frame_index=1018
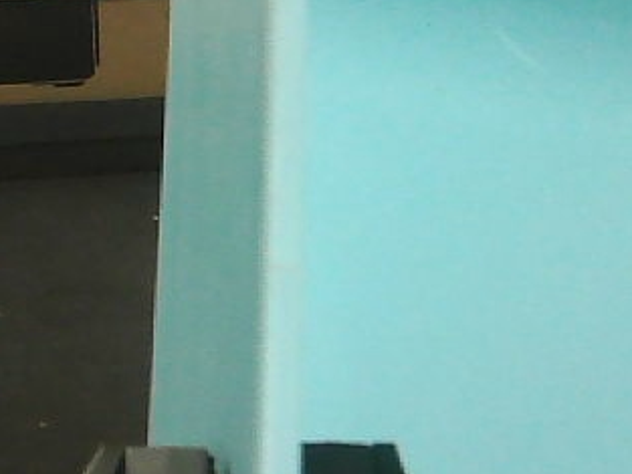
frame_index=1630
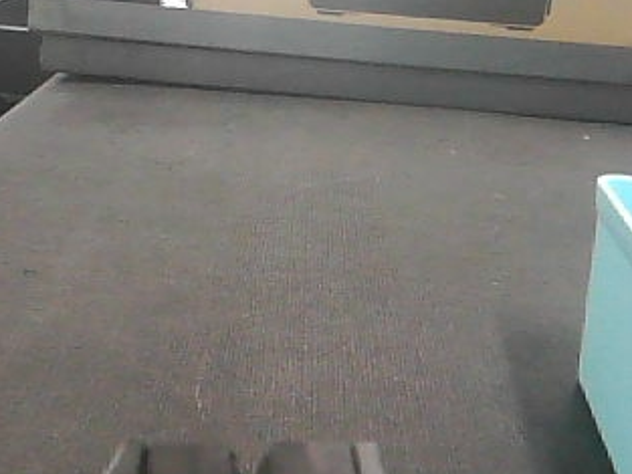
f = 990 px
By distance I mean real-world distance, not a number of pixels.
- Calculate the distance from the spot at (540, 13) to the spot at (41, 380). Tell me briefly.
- 0.683 m or so.
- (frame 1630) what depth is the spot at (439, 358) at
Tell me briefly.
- Approximately 0.494 m.
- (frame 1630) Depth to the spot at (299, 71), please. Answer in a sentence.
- Its depth is about 0.953 m.
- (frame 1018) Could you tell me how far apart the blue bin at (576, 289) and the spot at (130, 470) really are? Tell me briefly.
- Roughly 0.147 m in a straight line.
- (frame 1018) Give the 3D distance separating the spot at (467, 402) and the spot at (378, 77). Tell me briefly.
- 0.075 m
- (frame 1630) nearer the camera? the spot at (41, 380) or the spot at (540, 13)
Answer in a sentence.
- The nearer one is the spot at (41, 380).
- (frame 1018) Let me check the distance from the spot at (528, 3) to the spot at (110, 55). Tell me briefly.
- Best guess: 0.662 m.
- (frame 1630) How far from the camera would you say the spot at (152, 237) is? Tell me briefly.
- 0.611 m or so.
